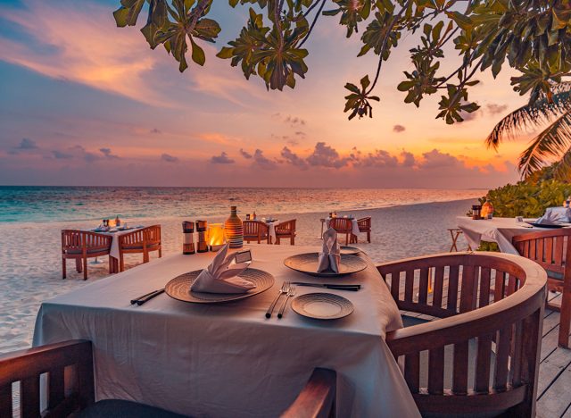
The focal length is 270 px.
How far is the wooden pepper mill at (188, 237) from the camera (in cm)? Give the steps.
Endpoints: (188, 220), (188, 254)
Physical span ≈ 20.3 cm
Span in pixels = 254 − 220 = 34 px
Distance = focal length × physical span ÷ span in pixels = 270 × 20.3 ÷ 34 = 161.2 cm
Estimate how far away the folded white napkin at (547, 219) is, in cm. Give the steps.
Endpoints: (535, 222), (560, 221)
Physical span ≈ 29.1 cm
Span in pixels = √((560 − 535)² + (222 − 221)²) = 25 px
Distance = focal length × physical span ÷ span in pixels = 270 × 29.1 ÷ 25 = 314.3 cm
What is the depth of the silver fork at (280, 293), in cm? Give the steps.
Endpoints: (289, 282), (267, 319)
Physical span ≈ 15.8 cm
Span in pixels = √((289 − 267)² + (319 − 282)²) = 43 px
Distance = focal length × physical span ÷ span in pixels = 270 × 15.8 ÷ 43 = 99.2 cm
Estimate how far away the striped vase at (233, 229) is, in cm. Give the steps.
Endpoints: (233, 205), (234, 248)
Physical span ≈ 28.0 cm
Span in pixels = √((234 − 233)² + (248 − 205)²) = 43 px
Distance = focal length × physical span ÷ span in pixels = 270 × 28.0 ÷ 43 = 175.8 cm
